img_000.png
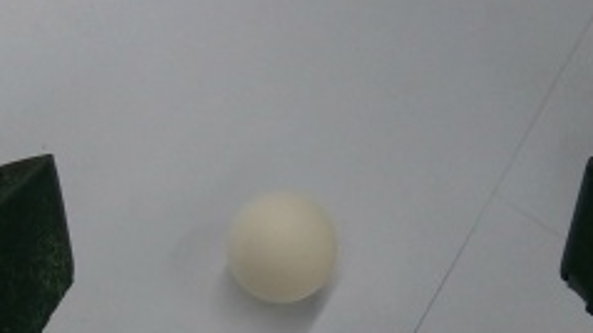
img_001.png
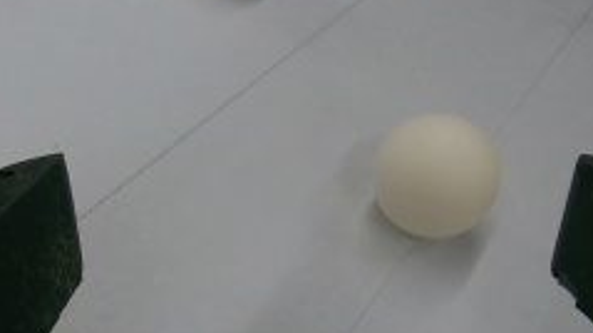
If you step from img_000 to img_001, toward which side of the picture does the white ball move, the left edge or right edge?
right edge
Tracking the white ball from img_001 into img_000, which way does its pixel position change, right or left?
left
